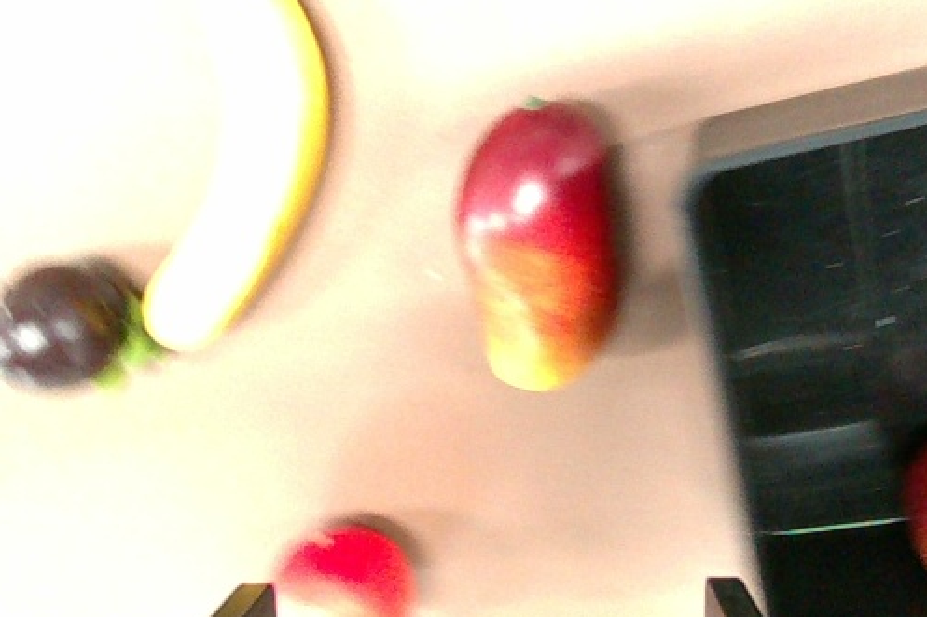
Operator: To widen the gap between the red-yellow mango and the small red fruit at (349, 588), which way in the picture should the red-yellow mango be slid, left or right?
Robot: right
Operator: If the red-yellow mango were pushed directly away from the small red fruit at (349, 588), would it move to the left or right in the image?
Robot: right
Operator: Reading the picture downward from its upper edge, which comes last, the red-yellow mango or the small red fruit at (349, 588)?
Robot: the small red fruit
